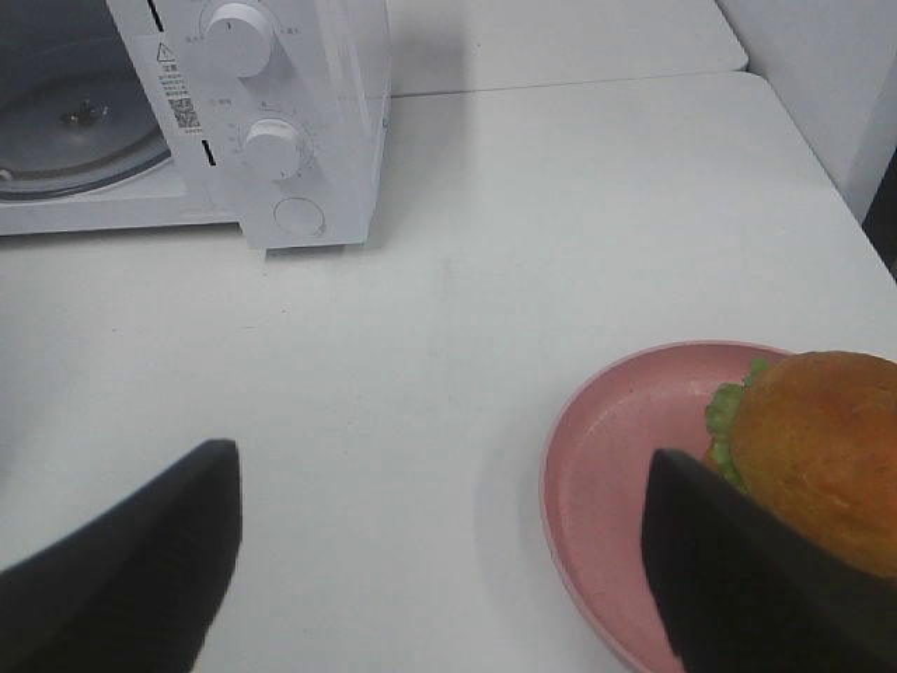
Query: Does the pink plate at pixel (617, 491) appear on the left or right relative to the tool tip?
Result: right
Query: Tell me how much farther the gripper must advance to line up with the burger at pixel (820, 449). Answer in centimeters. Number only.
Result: 14.3
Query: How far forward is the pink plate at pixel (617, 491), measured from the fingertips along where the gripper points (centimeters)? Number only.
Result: 21.5
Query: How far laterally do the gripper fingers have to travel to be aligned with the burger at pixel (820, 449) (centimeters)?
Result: right 15.3
